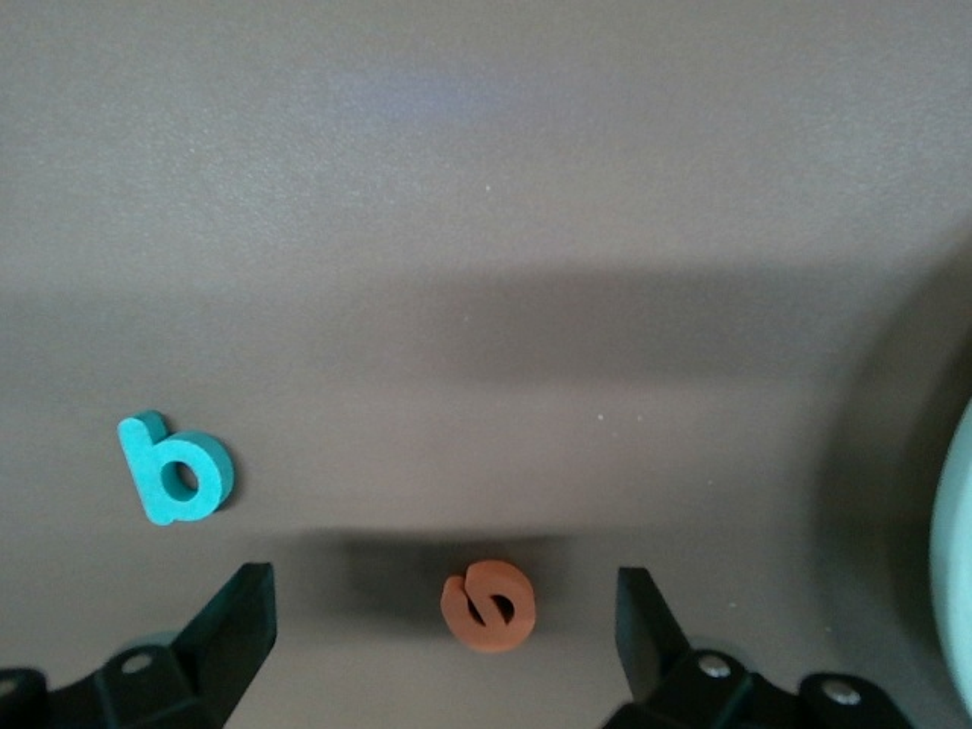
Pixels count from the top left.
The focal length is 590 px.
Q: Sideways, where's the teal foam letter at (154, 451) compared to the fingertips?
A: Probably 8 cm to the left.
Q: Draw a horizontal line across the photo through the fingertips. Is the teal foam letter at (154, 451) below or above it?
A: The teal foam letter at (154, 451) appears above the fingertips in the photo.
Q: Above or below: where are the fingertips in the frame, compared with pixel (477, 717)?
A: The fingertips appear above pixel (477, 717) in the frame.
